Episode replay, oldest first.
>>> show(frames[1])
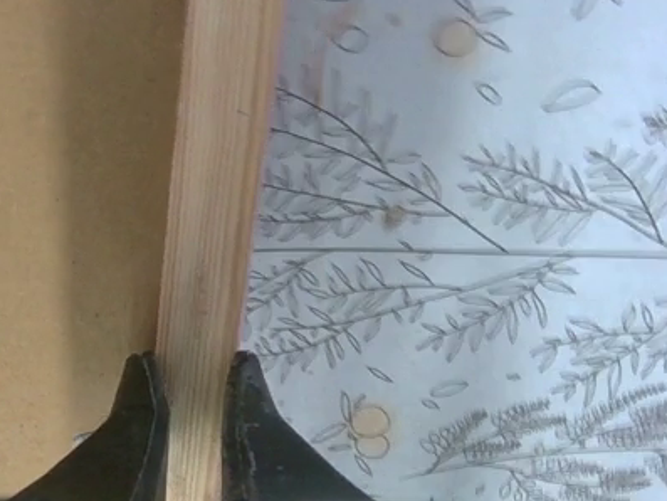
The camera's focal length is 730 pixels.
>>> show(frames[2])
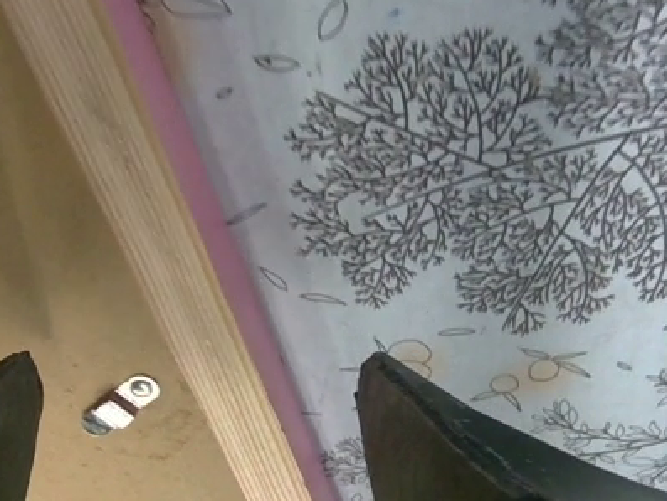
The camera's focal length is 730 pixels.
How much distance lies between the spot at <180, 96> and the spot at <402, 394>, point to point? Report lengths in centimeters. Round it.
Roughly 7 cm

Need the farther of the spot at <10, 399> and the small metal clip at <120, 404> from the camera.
The small metal clip at <120, 404>

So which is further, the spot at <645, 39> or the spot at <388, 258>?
The spot at <388, 258>

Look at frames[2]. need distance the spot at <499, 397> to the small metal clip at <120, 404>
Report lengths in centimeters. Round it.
Roughly 9 cm

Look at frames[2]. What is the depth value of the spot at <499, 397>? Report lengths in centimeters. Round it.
Roughly 18 cm

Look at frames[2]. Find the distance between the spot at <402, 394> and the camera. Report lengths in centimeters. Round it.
Roughly 12 cm

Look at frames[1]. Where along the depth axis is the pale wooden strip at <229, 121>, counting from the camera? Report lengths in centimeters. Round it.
Roughly 14 cm

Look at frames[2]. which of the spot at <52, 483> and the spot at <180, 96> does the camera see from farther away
The spot at <52, 483>

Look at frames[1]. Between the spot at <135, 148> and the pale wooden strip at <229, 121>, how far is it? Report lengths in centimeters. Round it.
Roughly 2 cm

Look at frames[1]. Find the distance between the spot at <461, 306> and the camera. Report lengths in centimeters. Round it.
Roughly 19 cm

